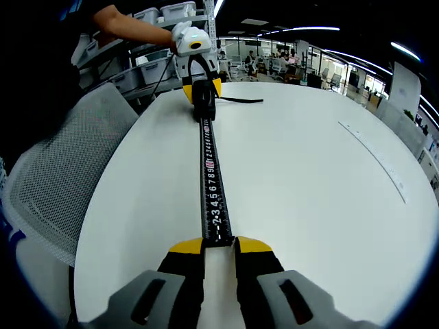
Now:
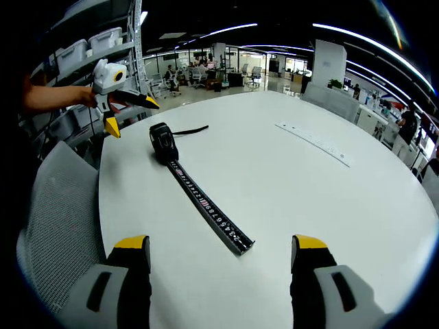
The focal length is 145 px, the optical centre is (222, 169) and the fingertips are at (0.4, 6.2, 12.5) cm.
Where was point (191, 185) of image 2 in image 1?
[210, 144]
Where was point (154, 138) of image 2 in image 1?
[194, 90]
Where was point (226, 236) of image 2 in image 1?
[205, 212]
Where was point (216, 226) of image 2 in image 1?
[203, 194]
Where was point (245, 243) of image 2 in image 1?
[222, 234]
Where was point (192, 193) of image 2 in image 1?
[204, 150]
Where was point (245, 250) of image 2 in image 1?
[216, 244]
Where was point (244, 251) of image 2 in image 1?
[213, 245]
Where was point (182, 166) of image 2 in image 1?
[213, 125]
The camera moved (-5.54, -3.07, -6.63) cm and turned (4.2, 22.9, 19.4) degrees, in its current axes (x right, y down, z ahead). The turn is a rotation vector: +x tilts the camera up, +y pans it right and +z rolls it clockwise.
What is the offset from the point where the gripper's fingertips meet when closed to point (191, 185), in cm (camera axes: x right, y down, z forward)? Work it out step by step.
Match in image 1: (210, 144)
Lens distortion: small
Corrected for the turn = (210, 144) rotated by (-4.2, -22.9, -19.4) degrees = (140, 169)
Disparity in x = 140 − 191 = -51 px
Pixels from centre = 140 − 222 = -82 px
Depth = (focal length × move right − pixels from centre × move ahead) / disparity = (145 × (-5.54) − (-82) × (-6.63)) / (-51) = (-803.3 − 543.66) / (-51) = -1346.96 / (-51) = 26.4 cm
Right of the camera = (x − centre x) × depth / focal length = (191 − 222) × 26.4 / 145 = -5.6 cm
Down from the camera = (y − centre y) × depth / focal length = (185 − 169) × 26.4 / 145 = 2.9 cm
Offset = (right, down, depth) − fingertips = (-5.6, 2.9, 26.4) − (0.4, 6.2, 12.5) = (-6.0, -3.3, 13.9) cm
Between the fingers? no
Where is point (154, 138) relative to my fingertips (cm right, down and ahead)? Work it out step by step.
Match in image 1: (194, 90)
Lens distortion: significant, but it mostly cancels in the depth
Corrected for the turn = (194, 90) rotated by (-4.2, -22.9, -19.4) degrees = (98, 115)
Disparity in x = 98 − 154 = -56 px
Pixels from centre = 98 − 222 = -124 px
Depth = (focal length × move right − pixels from centre × move ahead) / disparity = (145 × (-5.54) − (-124) × (-6.63)) / (-56) = (-803.3 − 822.12) / (-56) = -1625.42 / (-56) = 29.0 cm
Right of the camera ≈ -14.9 cm
Down from the camera ≈ -6.7 cm
Offset = (right, down, depth) − fingertips = (-14.9, -6.7, 29.0) − (0.4, 6.2, 12.5) = (-15.3, -12.9, 16.5) cm
Between the fingers? no
